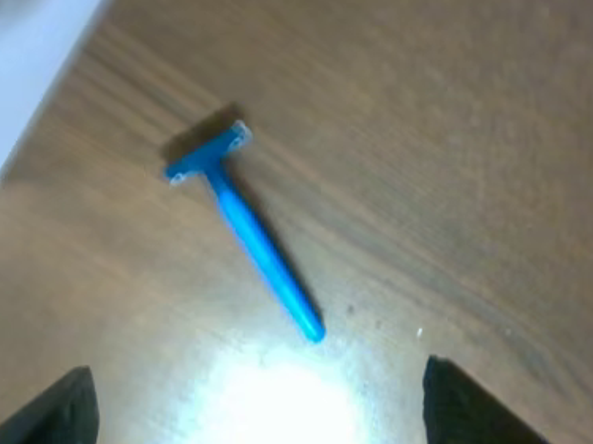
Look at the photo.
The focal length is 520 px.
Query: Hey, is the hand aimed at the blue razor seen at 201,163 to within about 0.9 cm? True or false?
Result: False
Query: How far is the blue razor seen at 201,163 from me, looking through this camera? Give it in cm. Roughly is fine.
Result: From where the picture was taken, the blue razor seen at 201,163 is about 24 cm away.
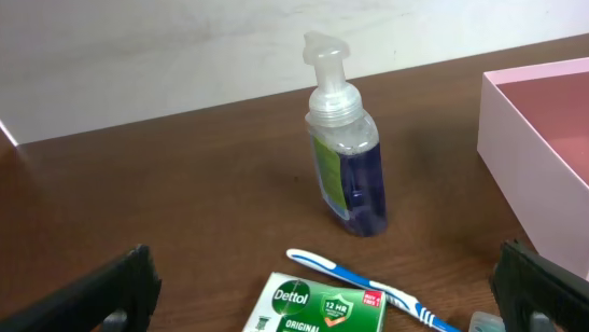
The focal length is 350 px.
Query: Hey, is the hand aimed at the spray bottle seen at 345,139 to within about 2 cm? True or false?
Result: False
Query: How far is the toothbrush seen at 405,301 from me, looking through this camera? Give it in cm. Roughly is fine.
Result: From where the picture was taken, the toothbrush seen at 405,301 is about 25 cm away.
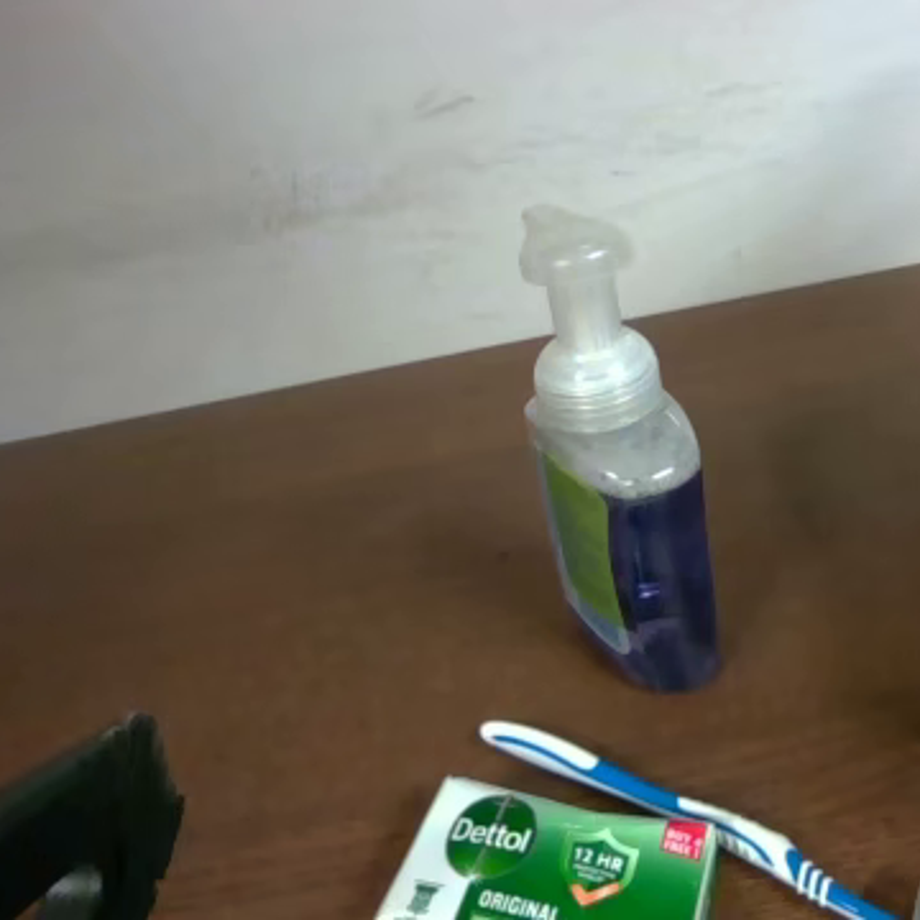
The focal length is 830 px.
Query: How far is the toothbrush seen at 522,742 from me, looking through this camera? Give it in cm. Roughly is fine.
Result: From where the picture was taken, the toothbrush seen at 522,742 is about 30 cm away.
